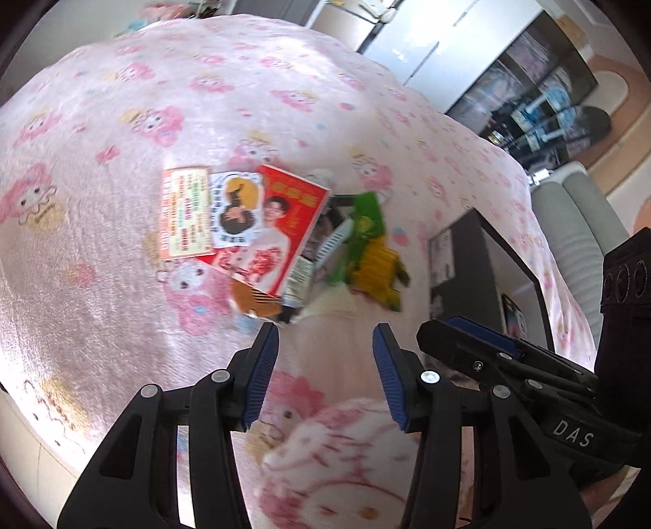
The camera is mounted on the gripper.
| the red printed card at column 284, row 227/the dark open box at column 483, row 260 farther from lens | the dark open box |
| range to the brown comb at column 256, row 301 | 225 mm |
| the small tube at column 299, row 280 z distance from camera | 255 mm |
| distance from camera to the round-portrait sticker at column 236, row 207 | 246 mm |
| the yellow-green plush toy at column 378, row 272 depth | 287 mm |
